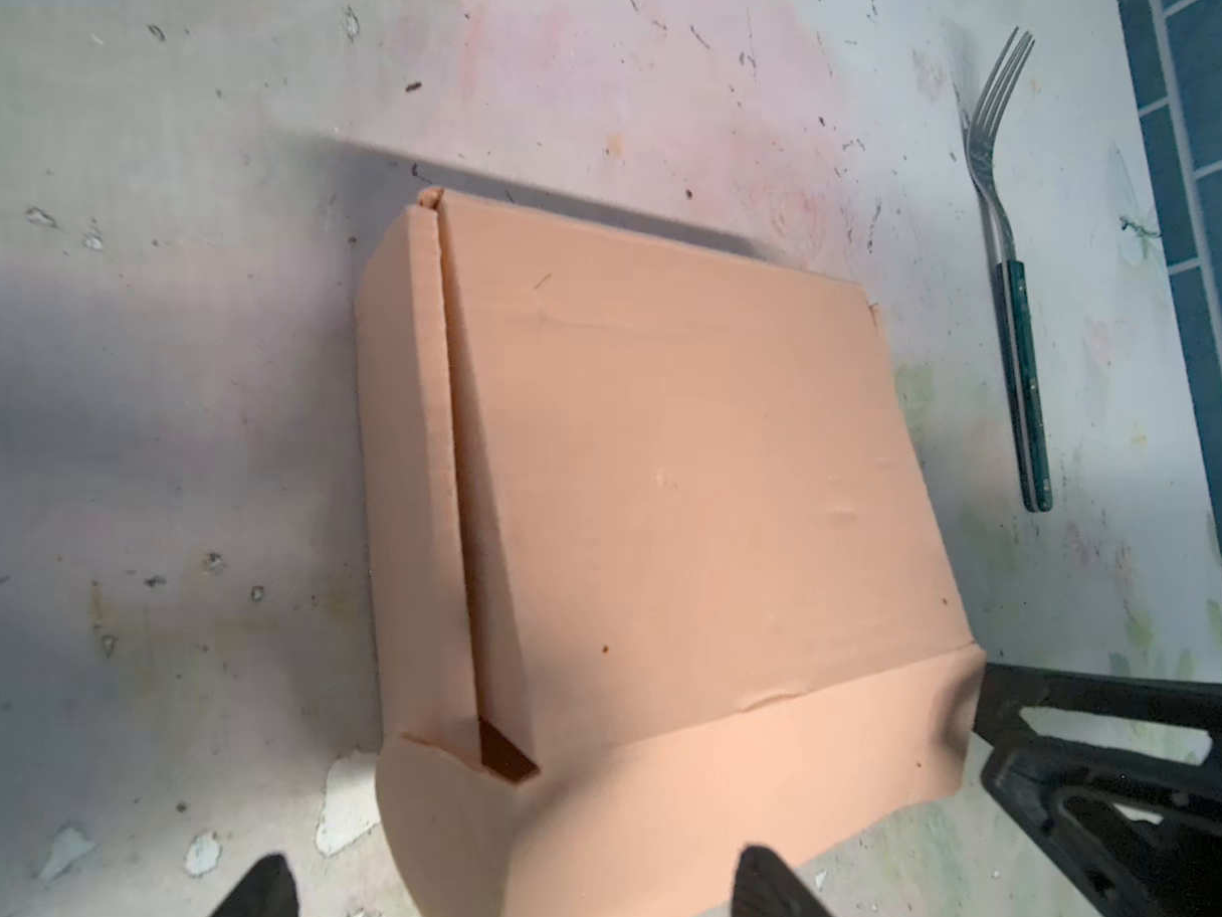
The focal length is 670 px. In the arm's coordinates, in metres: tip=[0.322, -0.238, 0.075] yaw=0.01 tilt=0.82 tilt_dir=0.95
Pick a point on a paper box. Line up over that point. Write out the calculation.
Paper box: at (680, 657)
Going straight down, the gripper lands at: (341, 783)
Gap right in the image ≈ 0.046 m
Gap up in the image ≈ 0.027 m
Image right, in the arm's axes = (cos(yaw), sin(yaw)) = (cos(0.01), sin(0.01)) = (1.000, 0.010)
Image up, in the arm's axes = (-sin(yaw), cos(yaw)) = (-0.010, 1.000)
Move = gap right * image right + gap up * image up = 0.046 * (1.000, 0.010) + 0.027 * (-0.010, 1.000) = (0.046, 0.027) m
Target = tip + move = (0.322, -0.238) + (0.046, 0.027) = (0.368, -0.211) m
Length of the move = sqrt(0.046^2 + 0.027^2) = 0.053 m
Lined up before the move (within 0.02 m)? 0.053 >= 0.02, so no
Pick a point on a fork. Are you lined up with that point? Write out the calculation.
Fork: at (1009, 271)
Going straight down, the gripper lands at: (341, 783)
Gap right in the image ≈ 0.328 m
Gap up in the image ≈ 0.191 m
Image right, in the arm's axes = (cos(yaw), sin(yaw)) = (cos(0.01), sin(0.01)) = (1.000, 0.010)
Image up, in the arm's axes = (-sin(yaw), cos(yaw)) = (-0.010, 1.000)
Move = gap right * image right + gap up * image up = 0.328 * (1.000, 0.010) + 0.191 * (-0.010, 1.000) = (0.326, 0.194) m
Target = tip + move = (0.322, -0.238) + (0.326, 0.194) = (0.648, -0.044) m
Length of the move = sqrt(0.326^2 + 0.194^2) = 0.379 m
Lined up (within 0.02 m)? 0.379 >= 0.02, so no
